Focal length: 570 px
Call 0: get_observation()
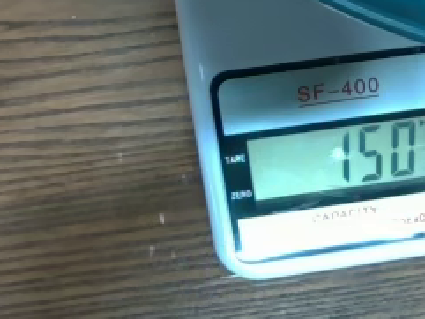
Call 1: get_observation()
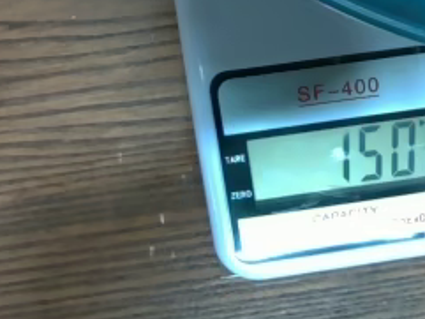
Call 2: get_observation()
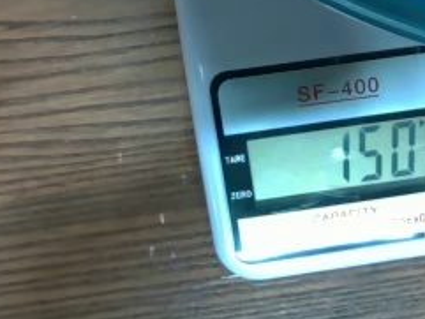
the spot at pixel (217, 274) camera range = 18.4 centimeters.
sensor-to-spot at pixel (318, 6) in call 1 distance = 15.0 centimeters.
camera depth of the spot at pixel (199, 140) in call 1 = 16.1 centimeters.
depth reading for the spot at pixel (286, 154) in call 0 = 15.9 centimeters.
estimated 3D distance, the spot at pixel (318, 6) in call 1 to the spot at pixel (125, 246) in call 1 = 9.4 centimeters.
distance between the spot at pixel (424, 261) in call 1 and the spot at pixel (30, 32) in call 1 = 14.1 centimeters.
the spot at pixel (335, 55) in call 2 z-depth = 15.2 centimeters.
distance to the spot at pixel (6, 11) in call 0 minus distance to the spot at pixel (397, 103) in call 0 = 2.4 centimeters.
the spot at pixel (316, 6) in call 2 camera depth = 15.0 centimeters.
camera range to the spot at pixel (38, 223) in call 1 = 18.5 centimeters.
